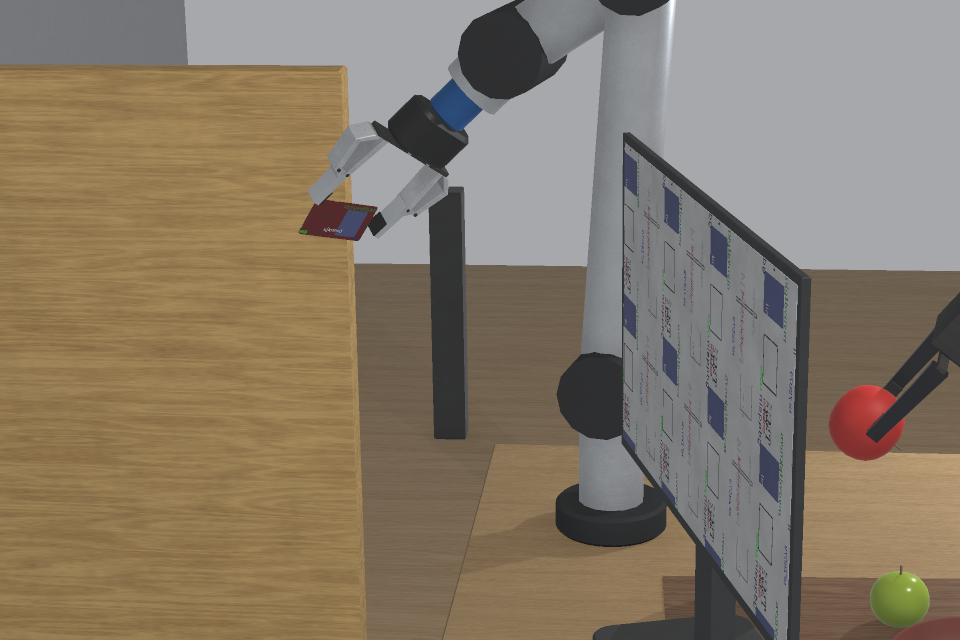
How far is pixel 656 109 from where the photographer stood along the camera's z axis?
2279 mm

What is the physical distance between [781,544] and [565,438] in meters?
3.502

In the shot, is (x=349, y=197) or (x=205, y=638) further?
(x=205, y=638)

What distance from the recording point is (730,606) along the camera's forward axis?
2.050 m

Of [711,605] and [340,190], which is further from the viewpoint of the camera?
[340,190]

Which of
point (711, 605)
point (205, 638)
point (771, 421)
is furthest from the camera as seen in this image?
point (205, 638)

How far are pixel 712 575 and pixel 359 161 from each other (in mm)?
664

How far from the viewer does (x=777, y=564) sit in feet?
5.897

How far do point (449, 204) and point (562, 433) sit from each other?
67.1cm

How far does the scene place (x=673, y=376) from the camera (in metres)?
2.084

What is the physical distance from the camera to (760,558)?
1.844m

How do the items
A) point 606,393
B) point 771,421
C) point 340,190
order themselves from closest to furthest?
point 771,421 < point 606,393 < point 340,190

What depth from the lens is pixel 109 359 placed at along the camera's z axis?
2992 millimetres

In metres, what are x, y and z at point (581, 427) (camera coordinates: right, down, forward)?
(0.115, 0.122, 2.381)

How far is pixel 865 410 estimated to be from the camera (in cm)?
227.7

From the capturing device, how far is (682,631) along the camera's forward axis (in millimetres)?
2168

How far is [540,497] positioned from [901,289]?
4.131m

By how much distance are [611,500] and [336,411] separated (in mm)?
673

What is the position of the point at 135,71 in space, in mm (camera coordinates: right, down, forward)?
(-470, -339, 2864)

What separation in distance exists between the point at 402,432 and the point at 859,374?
1296 millimetres

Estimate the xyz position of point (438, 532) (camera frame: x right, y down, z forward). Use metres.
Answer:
(-0.093, 0.478, 4.723)

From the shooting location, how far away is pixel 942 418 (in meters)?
5.379
